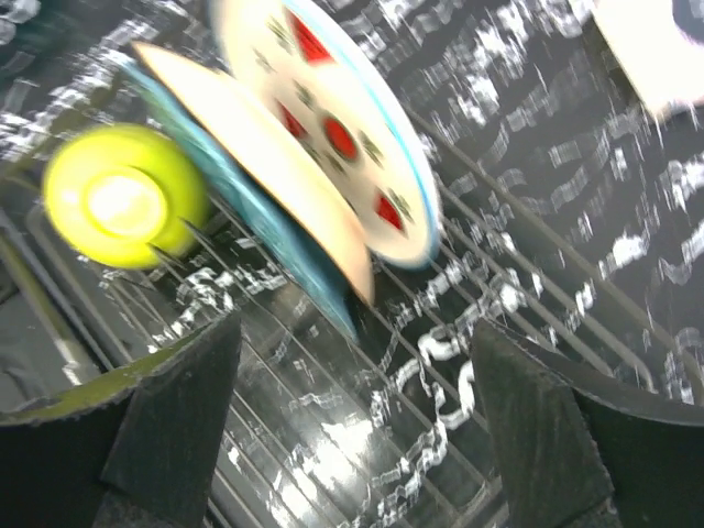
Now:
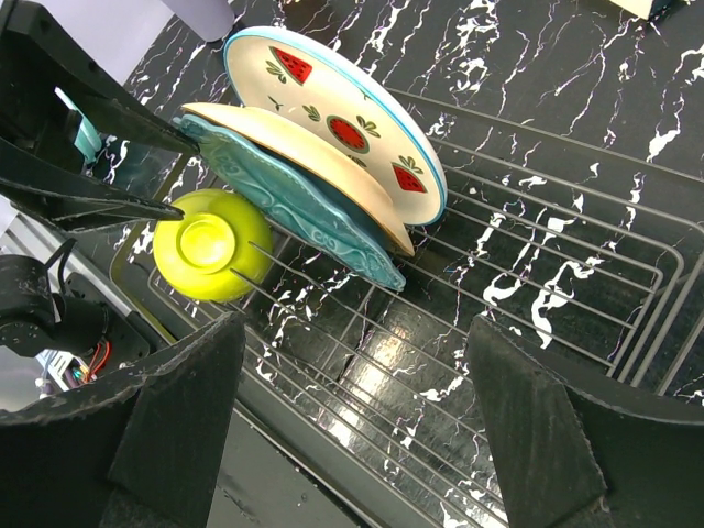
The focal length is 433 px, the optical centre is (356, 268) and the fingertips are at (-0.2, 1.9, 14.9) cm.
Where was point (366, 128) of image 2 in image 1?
[366, 146]
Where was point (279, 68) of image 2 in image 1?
[286, 34]
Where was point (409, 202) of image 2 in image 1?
[379, 228]
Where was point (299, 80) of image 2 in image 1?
[306, 59]
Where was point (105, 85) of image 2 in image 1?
out of view
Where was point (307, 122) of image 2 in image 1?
[293, 101]
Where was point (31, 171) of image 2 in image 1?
out of view
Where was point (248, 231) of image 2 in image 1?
[181, 202]
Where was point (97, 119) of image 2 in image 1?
out of view
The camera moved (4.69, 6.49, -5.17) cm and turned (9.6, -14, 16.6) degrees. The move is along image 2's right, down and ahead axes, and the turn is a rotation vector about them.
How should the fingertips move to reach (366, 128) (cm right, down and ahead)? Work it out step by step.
In image 1: (366, 146)
Lens distortion: small
Without the rotation = (366, 146) rotated by (-9.6, 14, -16.6) degrees = (446, 206)
Shift in x = 446 - 366 = 80 px
Pixels from centre = 446 - 356 = 90 px
Depth = (focal length * move right - pixels from centre * move ahead) / shift = (433 * 4.69 - 90 * (-5.17)) / 80 = (2030.77 - (-465.3)) / 80 = 2496.07 / 80 = 31.2 cm
Right of the camera = (x - centre x) * depth / focal length = (366 - 356) * 31.2 / 433 = 0.7 cm
Down from the camera = (y - centre y) * depth / focal length = (128 - 268) * 31.2 / 433 = -10.1 cm
From the fingertips = (right, down, depth) - fingertips = (0.7, -10.1, 31.2) - (-0.2, 1.9, 14.9) = (0.9, -12.0, 16.3) cm
Between the fingers? no
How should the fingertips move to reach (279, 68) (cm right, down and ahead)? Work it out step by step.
In image 1: (286, 34)
Lens distortion: small
Without the rotation = (286, 34) rotated by (-9.6, 14, -16.6) degrees = (344, 136)
Shift in y = 136 - 68 = 68 px
Pixels from centre = 136 - 268 = -132 px
Depth = (focal length * move down - pixels from centre * move ahead) / shift = (433 * 6.49 - (-132) * (-5.17)) / 68 = (2810.17 - 682.44) / 68 = 2127.73 / 68 = 31.3 cm
Right of the camera = (x - centre x) * depth / focal length = (279 - 356) * 31.3 / 433 = -5.6 cm
Down from the camera = (y - centre y) * depth / focal length = (68 - 268) * 31.3 / 433 = -14.5 cm
From the fingertips = (right, down, depth) - fingertips = (-5.6, -14.5, 31.3) - (-0.2, 1.9, 14.9) = (-5.4, -16.4, 16.4) cm
Between the fingers? no
